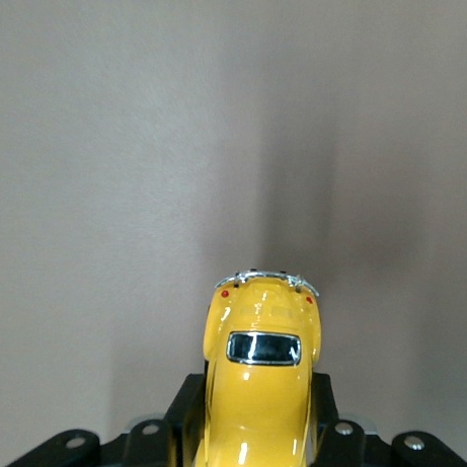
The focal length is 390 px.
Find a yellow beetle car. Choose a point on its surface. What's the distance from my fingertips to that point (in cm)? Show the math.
Where the fingertips would meet: pixel (257, 395), depth ≈ 16.4 cm
Yellow beetle car: pixel (263, 326), depth ≈ 14.0 cm
Forward = object depth - fingertip depth = 14.0 - 16.4 = -2.4 cm
Right of the fingertips ≈ 0.4 cm
Down from the fingertips ≈ -3.4 cm
Straight-line distance = √(forward² + right² + down²) = √((-2.4)² + 0.4² + (-3.4)²) = 4.2 cm
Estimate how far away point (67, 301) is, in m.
0.251
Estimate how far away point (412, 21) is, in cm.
24.6
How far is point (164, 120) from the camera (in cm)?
23.9
